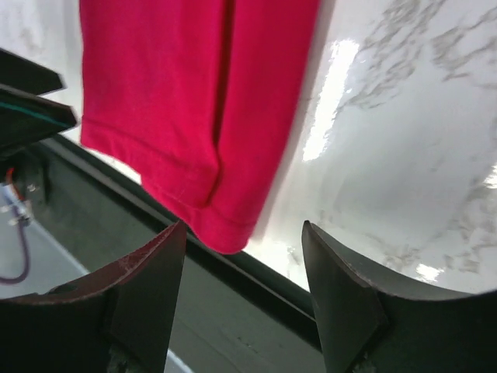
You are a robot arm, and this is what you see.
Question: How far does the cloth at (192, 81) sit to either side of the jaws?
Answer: 0.030 m left

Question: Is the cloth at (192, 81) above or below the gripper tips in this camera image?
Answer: above

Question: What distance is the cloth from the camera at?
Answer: about 0.177 m

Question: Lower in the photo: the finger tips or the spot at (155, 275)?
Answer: the spot at (155, 275)

